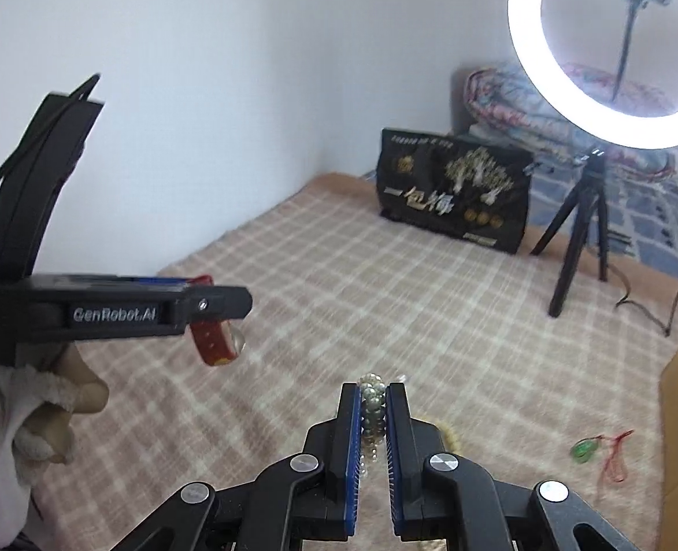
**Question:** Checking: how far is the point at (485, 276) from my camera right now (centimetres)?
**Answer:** 42.3

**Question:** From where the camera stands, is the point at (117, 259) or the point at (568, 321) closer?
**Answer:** point at (568, 321)

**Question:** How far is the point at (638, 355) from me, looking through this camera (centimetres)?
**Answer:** 28.4

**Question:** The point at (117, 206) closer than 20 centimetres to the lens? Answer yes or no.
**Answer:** No.

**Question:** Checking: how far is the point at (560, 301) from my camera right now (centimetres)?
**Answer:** 35.7

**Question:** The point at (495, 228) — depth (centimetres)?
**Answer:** 45.8

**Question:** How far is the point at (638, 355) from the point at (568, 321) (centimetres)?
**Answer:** 9.9

